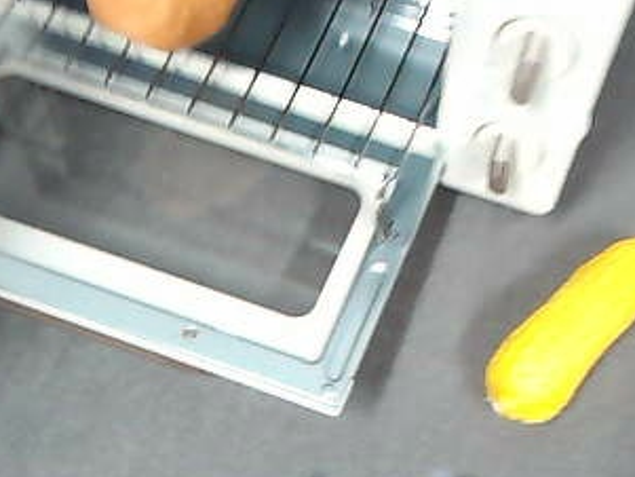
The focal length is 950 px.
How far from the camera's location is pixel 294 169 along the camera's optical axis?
0.552 m

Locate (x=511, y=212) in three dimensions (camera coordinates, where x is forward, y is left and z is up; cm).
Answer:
(56.1, -11.5, 1.6)

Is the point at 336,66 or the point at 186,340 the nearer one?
the point at 186,340

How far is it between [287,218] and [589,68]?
0.681 feet

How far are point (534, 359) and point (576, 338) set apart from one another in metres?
0.026

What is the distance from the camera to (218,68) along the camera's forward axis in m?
0.540

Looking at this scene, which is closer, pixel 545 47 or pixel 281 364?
pixel 545 47

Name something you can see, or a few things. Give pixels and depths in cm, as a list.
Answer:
- yellow fruit (576, 328): 48.0 cm
- open door (119, 214): 56.6 cm

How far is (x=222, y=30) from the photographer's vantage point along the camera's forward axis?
0.547 m

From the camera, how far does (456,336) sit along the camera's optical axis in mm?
523

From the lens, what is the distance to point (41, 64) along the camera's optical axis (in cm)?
59.6

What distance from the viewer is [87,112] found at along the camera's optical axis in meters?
0.599

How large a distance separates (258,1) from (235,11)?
0.052ft

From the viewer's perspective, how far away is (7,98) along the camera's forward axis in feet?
1.981

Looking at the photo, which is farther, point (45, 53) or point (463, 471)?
point (45, 53)

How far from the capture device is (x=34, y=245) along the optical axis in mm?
527

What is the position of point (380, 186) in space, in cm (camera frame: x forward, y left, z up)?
(52.9, -3.5, 2.9)

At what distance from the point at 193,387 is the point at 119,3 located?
0.198 meters
